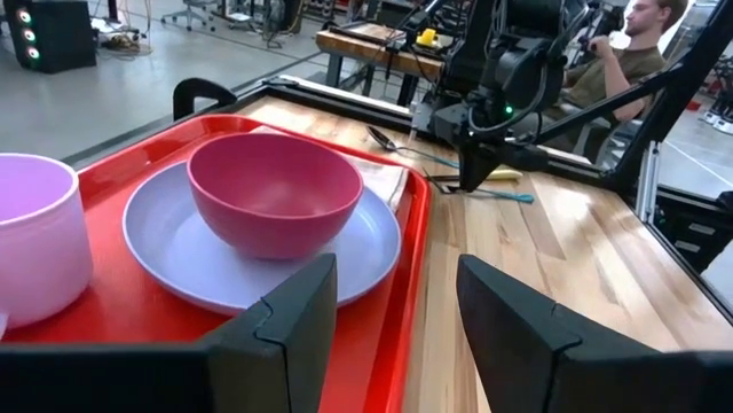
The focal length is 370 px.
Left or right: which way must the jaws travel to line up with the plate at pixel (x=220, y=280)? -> left
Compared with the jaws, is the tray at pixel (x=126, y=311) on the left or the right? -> left
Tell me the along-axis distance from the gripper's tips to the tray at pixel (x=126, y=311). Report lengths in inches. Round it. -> 5 inches
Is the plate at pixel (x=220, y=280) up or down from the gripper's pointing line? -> down
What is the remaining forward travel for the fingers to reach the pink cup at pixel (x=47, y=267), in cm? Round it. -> 11 centimetres
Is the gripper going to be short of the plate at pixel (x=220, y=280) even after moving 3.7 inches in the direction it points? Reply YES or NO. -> YES
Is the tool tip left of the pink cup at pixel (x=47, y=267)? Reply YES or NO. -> NO
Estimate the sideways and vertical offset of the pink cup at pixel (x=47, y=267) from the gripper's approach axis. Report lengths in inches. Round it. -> left 8 inches, then down 2 inches
